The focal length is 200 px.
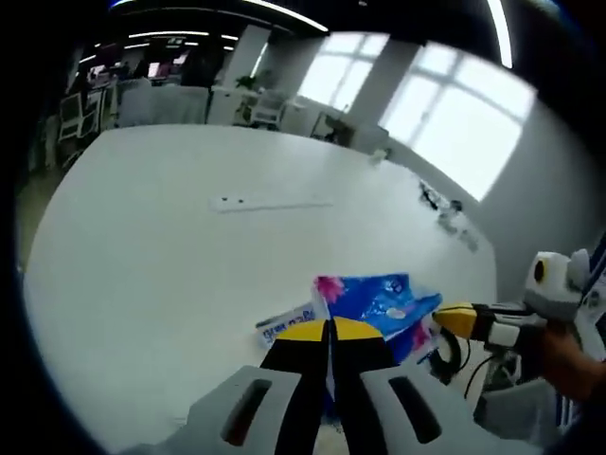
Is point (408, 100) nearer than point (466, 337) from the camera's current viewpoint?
No

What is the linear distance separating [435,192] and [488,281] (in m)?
0.953

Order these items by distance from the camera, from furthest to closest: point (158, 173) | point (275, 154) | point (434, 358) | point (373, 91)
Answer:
point (373, 91), point (275, 154), point (158, 173), point (434, 358)

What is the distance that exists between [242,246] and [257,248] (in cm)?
2.2

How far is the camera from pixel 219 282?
0.225m

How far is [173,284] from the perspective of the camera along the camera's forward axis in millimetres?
189

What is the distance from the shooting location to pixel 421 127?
2.076 meters

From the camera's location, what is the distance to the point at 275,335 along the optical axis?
19.2 centimetres

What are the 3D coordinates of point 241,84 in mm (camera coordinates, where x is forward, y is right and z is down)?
(2399, -1317, -2409)

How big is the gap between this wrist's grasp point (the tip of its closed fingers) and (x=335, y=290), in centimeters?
4.1

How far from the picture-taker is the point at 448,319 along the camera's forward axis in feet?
0.505

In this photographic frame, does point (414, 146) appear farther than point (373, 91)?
No

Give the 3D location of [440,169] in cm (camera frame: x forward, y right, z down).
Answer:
(203.2, 141.5, -77.3)

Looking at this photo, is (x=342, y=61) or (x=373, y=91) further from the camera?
(x=342, y=61)

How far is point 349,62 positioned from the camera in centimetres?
251.5

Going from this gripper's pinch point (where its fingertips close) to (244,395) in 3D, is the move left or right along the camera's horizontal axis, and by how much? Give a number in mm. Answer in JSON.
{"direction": "left", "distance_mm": 22}

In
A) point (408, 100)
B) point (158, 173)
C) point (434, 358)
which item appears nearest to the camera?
point (434, 358)

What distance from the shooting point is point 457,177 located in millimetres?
1895

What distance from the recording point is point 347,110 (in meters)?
2.797

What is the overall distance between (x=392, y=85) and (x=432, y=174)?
143.1 cm

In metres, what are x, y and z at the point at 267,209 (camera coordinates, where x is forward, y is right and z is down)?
(0.382, -0.109, -0.048)

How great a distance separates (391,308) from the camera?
0.166 metres

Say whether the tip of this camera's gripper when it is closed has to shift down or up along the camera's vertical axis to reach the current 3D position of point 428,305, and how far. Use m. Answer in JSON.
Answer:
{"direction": "down", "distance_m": 0.020}

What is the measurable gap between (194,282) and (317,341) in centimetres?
20.0

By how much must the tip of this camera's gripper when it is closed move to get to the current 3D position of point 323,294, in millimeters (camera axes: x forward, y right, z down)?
(31, 3, -2)

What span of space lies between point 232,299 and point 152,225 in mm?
181

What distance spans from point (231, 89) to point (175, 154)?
9.079 feet
